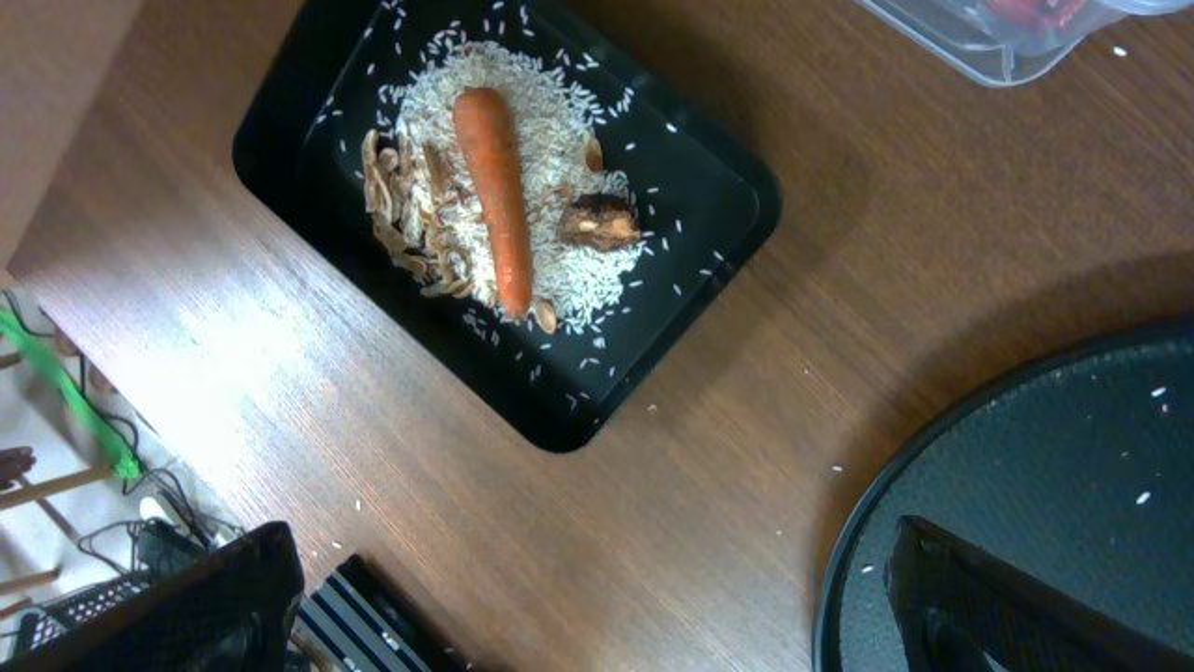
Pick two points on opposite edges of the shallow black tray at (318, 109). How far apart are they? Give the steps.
True span ≈ 19.6 cm
Edges: (377, 303), (607, 41)
Span in the image = √((607 - 377)² + (303 - 41)²) = 349 px
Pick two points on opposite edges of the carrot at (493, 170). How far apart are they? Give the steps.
True span ≈ 12.2 cm
Edges: (477, 88), (522, 314)
Span in the image = √((522 - 477)² + (314 - 88)²) = 230 px
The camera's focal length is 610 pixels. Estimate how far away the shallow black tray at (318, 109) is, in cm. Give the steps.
Depth = focal length · true span / span in the image = 610 · 19.6 / 349 = 34.3 cm
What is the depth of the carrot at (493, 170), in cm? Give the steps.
Depth = focal length · true span / span in the image = 610 · 12.2 / 230 = 32.4 cm
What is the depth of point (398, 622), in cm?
41.4
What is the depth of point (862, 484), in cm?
33.2
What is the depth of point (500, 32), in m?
0.337
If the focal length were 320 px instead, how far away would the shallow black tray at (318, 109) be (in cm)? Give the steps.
Depth = focal length · true span / span in the image = 320 · 19.6 / 349 = 18.0 cm
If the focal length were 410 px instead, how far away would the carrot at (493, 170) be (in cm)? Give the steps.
Depth = focal length · true span / span in the image = 410 · 12.2 / 230 = 21.7 cm
